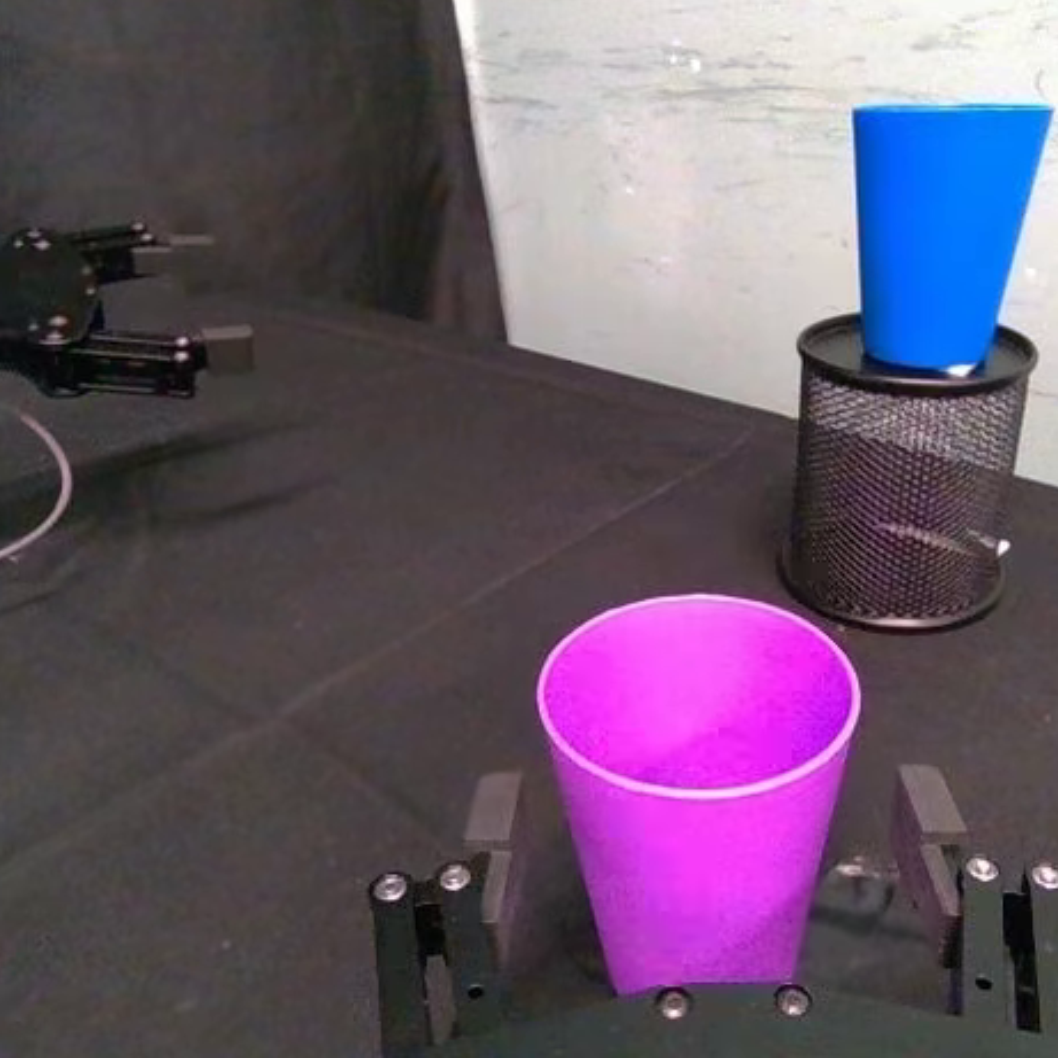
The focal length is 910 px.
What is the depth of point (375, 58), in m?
0.896
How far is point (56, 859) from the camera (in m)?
0.245
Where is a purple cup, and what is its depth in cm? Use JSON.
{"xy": [698, 714], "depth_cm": 22.0}
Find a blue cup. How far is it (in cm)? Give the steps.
Pixel: (944, 173)
Endpoints: (859, 237), (1017, 237)
Apparent size = 1017 - 859 = 158 px
True size ≈ 5.0 cm
Depth = focal length · true size / apparent size = 910 · 5.0 / 158 = 28.8 cm
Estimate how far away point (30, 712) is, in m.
0.302
